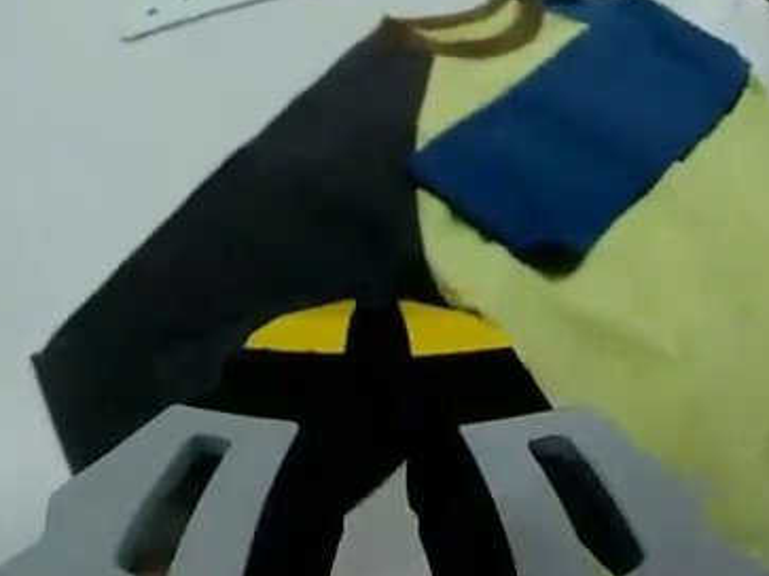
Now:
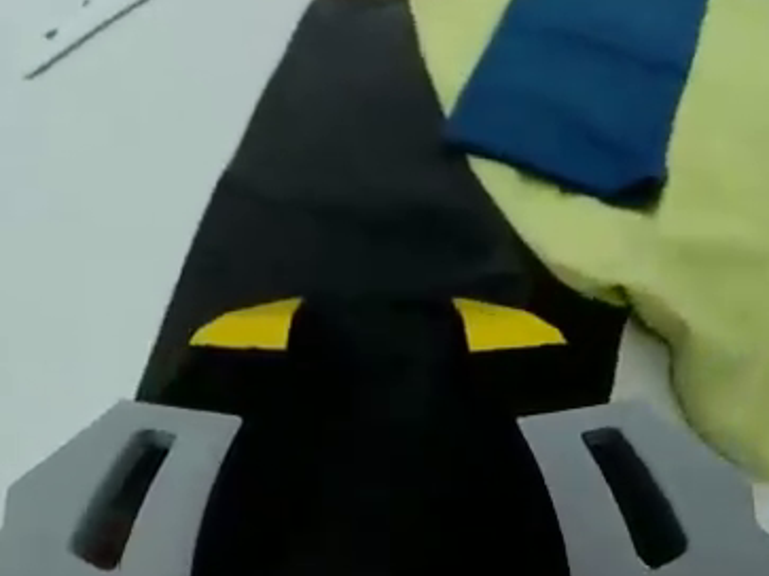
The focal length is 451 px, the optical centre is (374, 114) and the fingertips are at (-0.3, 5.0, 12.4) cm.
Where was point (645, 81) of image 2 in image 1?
[612, 172]
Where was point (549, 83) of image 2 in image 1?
[516, 152]
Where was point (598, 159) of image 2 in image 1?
[525, 221]
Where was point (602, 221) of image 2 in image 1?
[502, 268]
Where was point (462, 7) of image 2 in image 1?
[476, 75]
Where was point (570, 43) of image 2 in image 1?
[555, 125]
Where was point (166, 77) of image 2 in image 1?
[226, 71]
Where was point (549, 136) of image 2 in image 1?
[493, 192]
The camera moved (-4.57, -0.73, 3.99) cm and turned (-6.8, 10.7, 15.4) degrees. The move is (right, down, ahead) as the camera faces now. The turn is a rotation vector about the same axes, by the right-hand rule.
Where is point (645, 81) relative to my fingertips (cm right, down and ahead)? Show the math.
Same point in image 1: (612, 172)
Lens distortion: too large to triangulate
Estimated depth: about 17.8 cm
Right of the camera: about 12.3 cm
Down from the camera: about -1.5 cm
From the fingertips = (right, down, depth) - fingertips = (12.3, -1.5, 17.8) - (-0.3, 5.0, 12.4) = (12.6, -6.5, 5.4) cm
Between the fingers? no
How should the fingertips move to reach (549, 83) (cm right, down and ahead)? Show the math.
Same point in image 1: (516, 152)
Lens distortion: small
With the camera's turn undone = (516, 152) rotated by (6.8, -10.7, -15.4) degrees = (426, 72)
Shift in x = 426 - 549 = -123 px
Pixels from centre = 426 - 374 = 52 px
Depth = (focal length * move right - pixels from centre * move ahead) / shift = (451 * (-4.57) - 52 * 3.99) / (-123) = (-2061.07 - 207.48) / (-123) = -2268.55 / (-123) = 18.4 cm
Right of the camera: about 7.6 cm
Down from the camera: about -1.3 cm
From the fingertips = (right, down, depth) - fingertips = (7.6, -1.3, 18.4) - (-0.3, 5.0, 12.4) = (7.9, -6.3, 6.0) cm
Between the fingers? no
